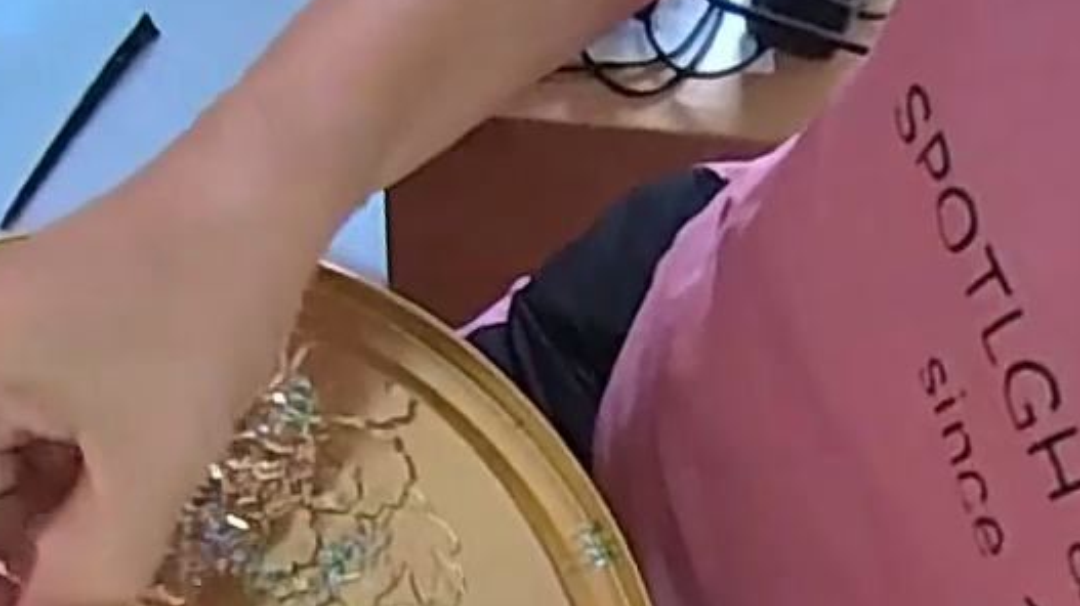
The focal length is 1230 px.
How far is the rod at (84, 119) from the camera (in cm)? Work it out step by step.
Endpoints: (154, 19), (0, 226)
Actual span ≈ 8.1 cm
Span in the image = √((154 - 0)² + (226 - 19)²) = 258 px
Depth = focal length · actual span / span in the image = 1230 · 8.1 / 258 = 38.6 cm
